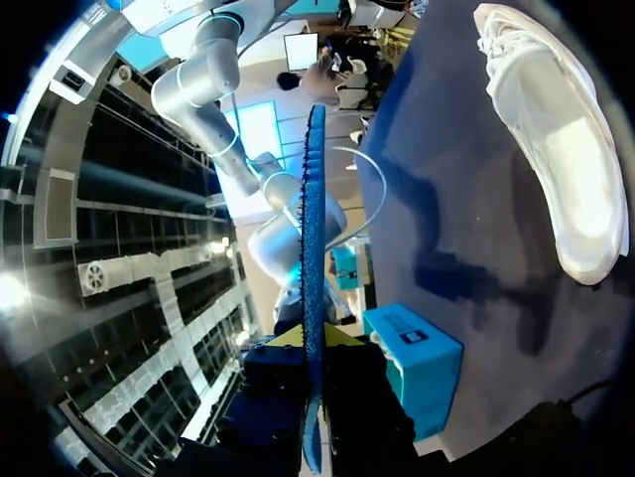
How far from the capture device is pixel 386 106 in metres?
0.496

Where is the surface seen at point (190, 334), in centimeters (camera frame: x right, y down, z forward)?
(-304.5, 221.9, 412.6)

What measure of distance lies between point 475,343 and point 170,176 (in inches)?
220.99

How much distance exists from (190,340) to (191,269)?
1.800 metres

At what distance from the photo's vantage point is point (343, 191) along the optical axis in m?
2.211

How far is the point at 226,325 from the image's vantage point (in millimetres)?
5671

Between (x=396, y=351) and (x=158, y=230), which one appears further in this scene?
(x=158, y=230)

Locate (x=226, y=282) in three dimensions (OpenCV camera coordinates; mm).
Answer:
(-2740, 1209, 5991)

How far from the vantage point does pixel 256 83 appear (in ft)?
6.259

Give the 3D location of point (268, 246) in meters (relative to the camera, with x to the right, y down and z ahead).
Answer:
(-0.081, 0.006, 0.353)

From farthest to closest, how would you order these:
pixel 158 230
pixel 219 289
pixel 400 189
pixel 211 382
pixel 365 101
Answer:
pixel 219 289
pixel 211 382
pixel 158 230
pixel 365 101
pixel 400 189

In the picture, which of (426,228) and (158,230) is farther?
(158,230)

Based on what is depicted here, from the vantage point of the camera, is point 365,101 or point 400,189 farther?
point 365,101

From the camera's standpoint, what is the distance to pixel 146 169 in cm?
325.6

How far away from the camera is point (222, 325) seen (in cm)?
547.0

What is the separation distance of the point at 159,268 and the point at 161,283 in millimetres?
328

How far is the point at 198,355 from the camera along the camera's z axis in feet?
13.742

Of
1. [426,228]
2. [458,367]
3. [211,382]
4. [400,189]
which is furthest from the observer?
[211,382]

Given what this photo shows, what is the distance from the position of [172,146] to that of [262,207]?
163.65 inches

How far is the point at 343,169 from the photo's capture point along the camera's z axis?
2.030 metres

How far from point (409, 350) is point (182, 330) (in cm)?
516.7

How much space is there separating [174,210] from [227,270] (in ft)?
8.615

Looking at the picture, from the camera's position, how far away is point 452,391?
1.005 feet
